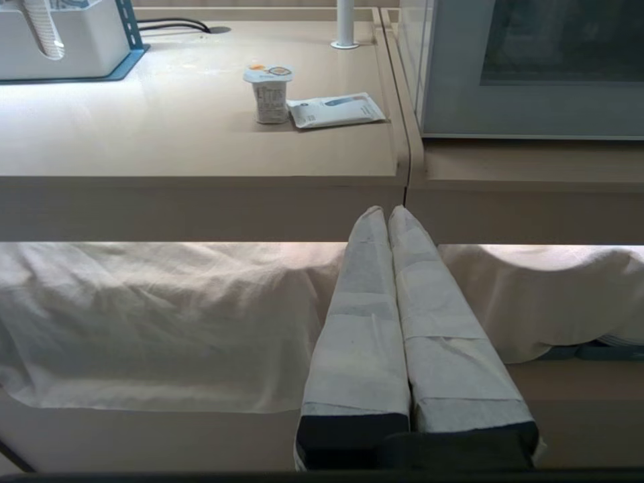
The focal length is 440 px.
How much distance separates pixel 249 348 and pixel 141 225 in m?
0.357

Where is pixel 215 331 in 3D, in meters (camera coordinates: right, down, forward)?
(-0.194, 0.164, 0.812)

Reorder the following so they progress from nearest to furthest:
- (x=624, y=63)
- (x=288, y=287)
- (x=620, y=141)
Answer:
(x=624, y=63) < (x=620, y=141) < (x=288, y=287)

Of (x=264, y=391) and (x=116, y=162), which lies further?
(x=264, y=391)

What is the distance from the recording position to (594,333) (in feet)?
2.557

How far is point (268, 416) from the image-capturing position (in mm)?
841

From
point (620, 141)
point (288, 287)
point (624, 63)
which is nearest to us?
point (624, 63)

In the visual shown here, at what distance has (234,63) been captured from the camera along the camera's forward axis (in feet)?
2.589

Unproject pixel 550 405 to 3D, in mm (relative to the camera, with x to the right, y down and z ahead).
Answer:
(442, 318, 813)

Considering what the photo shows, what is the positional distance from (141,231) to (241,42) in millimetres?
517

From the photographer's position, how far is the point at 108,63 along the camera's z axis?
739 millimetres

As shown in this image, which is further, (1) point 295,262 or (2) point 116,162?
(1) point 295,262

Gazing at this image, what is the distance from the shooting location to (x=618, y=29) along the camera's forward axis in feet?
1.439

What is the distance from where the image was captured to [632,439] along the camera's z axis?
884 millimetres

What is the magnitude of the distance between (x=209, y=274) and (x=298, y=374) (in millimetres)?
247

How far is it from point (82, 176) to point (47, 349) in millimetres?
523

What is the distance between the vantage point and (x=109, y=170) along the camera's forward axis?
512 millimetres

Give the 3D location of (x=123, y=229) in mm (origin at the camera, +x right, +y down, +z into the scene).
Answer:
(-243, -15, 551)

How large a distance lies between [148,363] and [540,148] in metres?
0.765

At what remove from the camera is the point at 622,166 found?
1.614 ft

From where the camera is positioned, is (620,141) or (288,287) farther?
(288,287)

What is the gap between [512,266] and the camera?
72.8cm

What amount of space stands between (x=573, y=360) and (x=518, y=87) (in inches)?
24.44
